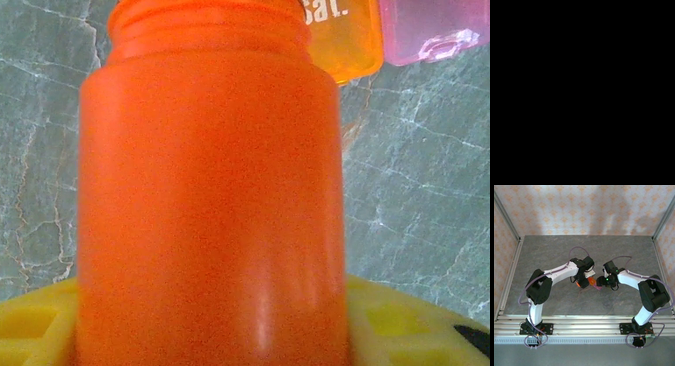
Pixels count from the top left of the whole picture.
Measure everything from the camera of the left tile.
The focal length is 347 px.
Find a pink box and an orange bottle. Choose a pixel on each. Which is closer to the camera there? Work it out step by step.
Pink box: pixel (435, 0), depth ≈ 8.5 cm
Orange bottle: pixel (211, 193), depth ≈ 5.4 cm
Comparison: 5.4 < 8.5
Closer to the camera: orange bottle
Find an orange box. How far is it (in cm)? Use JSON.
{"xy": [331, 21], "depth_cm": 8.8}
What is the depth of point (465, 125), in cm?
11.8
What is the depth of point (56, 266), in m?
0.145
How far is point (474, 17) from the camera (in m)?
0.087
